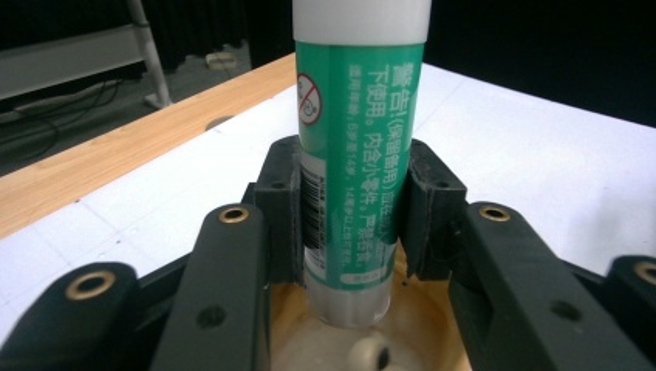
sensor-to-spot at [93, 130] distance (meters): 1.514
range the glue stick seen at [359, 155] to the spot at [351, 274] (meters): 0.036
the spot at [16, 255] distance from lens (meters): 0.197
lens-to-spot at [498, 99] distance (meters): 0.388
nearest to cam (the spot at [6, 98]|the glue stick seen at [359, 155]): glue stick seen at [359, 155]
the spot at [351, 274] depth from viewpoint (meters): 0.095
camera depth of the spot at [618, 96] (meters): 0.536
